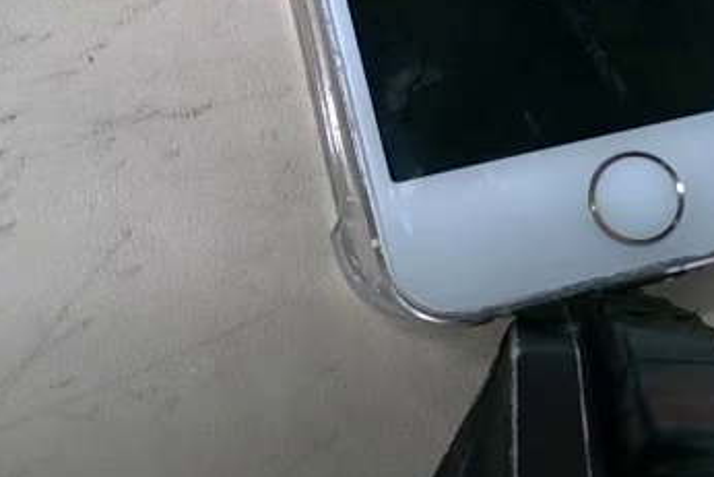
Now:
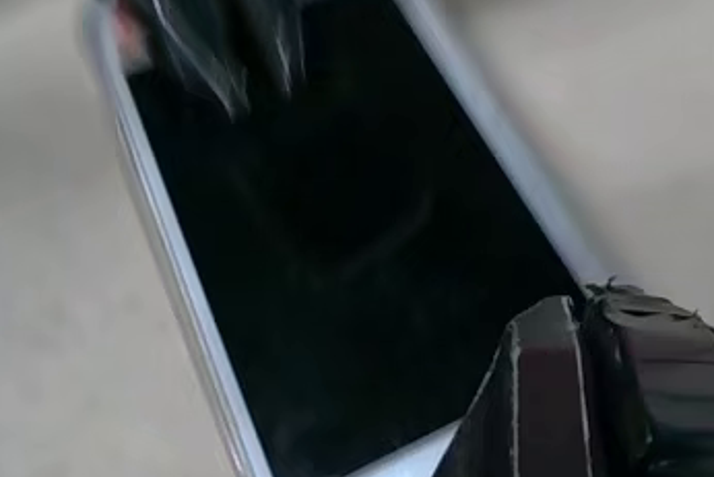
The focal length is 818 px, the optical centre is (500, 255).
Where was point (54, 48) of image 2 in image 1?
out of view
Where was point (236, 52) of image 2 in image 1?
out of view
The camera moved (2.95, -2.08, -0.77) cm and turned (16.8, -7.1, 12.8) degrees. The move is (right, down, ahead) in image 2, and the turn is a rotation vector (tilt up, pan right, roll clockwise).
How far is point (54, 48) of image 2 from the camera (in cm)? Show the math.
Same point in image 1: out of view, so can't triangulate
Estimated depth ≈ 14.5 cm
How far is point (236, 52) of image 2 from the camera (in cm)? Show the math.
Same point in image 1: out of view, so can't triangulate
Estimated depth ≈ 12.2 cm
